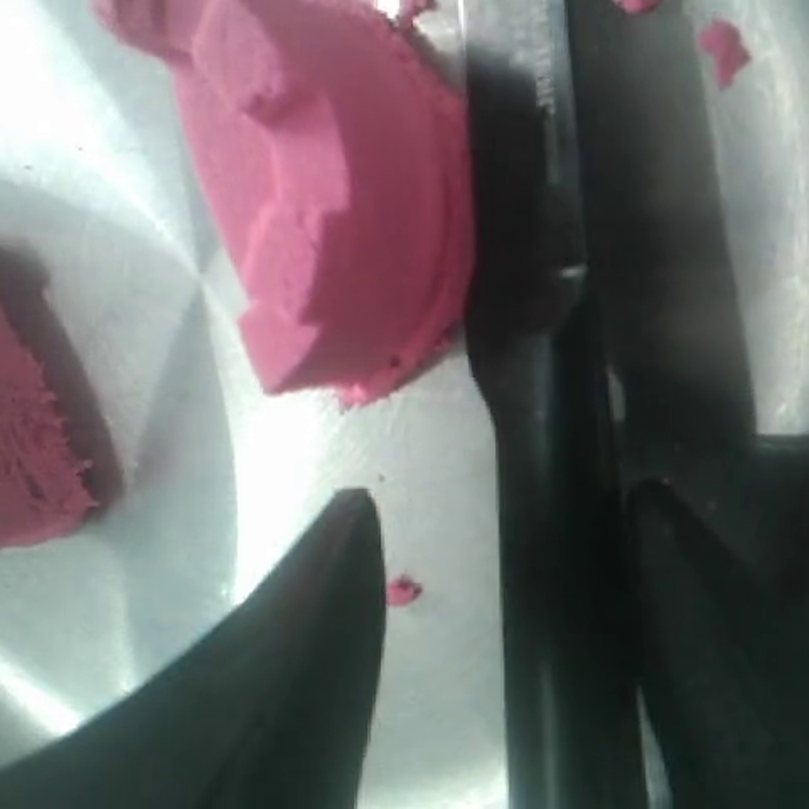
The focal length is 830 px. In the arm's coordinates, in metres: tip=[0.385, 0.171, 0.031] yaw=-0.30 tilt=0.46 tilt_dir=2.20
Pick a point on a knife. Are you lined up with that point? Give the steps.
Knife: at (525, 251)
Going straight down, the gripper lands at: (532, 557)
Error right in the image ~ 0.004 m
Error up in the image ~ 0.049 m
Image right, in the arm's axes = (cos(yaw), sin(yaw)) = (cos(-0.30), sin(-0.30)) = (0.955, -0.296)
Image up, in the arm's axes = (-sin(yaw), cos(yaw)) = (0.296, 0.955)
Move = error right * image right + error up * image up = 0.004 * (0.955, -0.296) + 0.049 * (0.296, 0.955) = (0.018, 0.046) m
Target = tip + move = (0.385, 0.171) + (0.018, 0.046) = (0.403, 0.217) m
Length of the move = sqrt(0.018**2 + 0.046**2) = 0.049 m
Lined up (within 0.02 m)? 0.049 >= 0.02, so no
